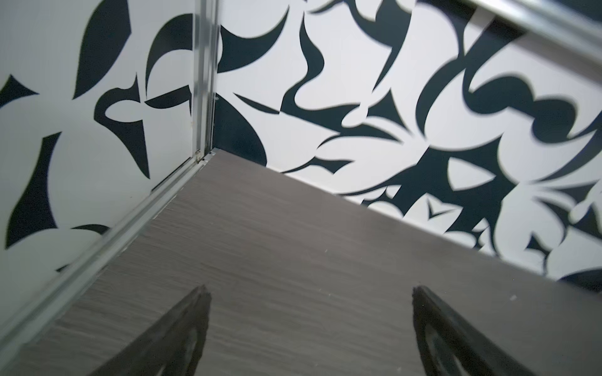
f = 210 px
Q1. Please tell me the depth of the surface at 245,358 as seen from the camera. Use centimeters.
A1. 23.4 centimeters.

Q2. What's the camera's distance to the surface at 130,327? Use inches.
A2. 8.7 inches.

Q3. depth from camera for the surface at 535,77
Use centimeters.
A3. 37.6 centimeters.

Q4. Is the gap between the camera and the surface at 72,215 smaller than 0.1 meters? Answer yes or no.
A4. No.

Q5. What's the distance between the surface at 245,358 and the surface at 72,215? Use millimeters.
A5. 272 millimeters.

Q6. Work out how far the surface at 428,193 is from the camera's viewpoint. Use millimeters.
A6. 521 millimeters.

